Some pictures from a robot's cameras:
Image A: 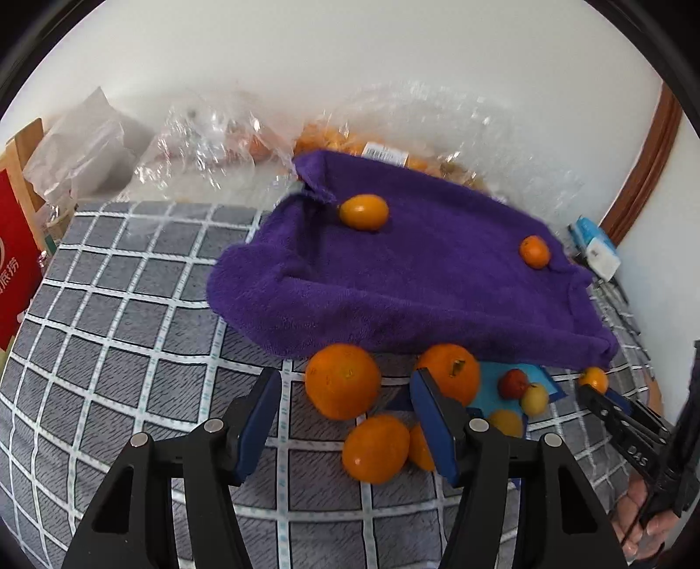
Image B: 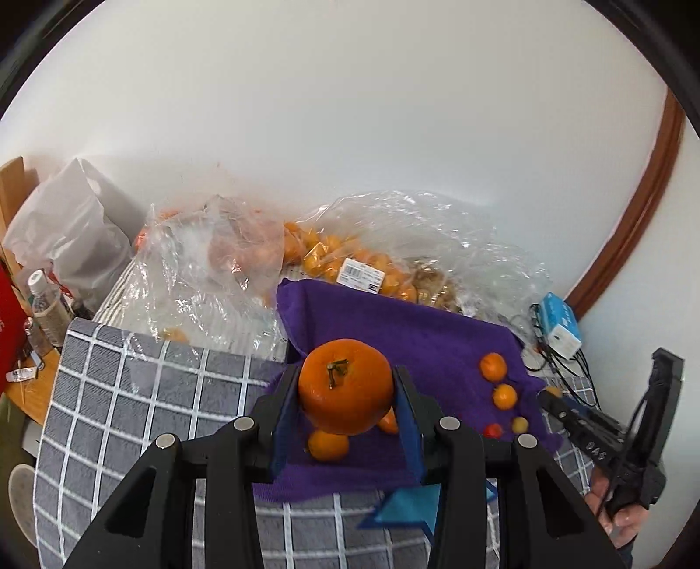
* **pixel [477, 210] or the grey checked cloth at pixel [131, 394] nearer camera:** The grey checked cloth at pixel [131, 394]
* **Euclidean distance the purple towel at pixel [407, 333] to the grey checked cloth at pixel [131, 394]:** 32.1 cm
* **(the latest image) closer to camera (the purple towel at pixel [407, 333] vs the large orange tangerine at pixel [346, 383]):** The large orange tangerine
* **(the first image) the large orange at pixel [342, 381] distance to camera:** 12.4 cm
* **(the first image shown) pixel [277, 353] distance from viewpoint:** 14.5 cm
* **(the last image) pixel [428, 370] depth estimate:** 30.9 cm
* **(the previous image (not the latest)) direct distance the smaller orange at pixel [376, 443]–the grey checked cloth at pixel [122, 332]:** 16.8 cm
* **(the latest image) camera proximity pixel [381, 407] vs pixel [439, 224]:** Pixel [381, 407]
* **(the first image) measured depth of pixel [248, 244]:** 14.0 cm
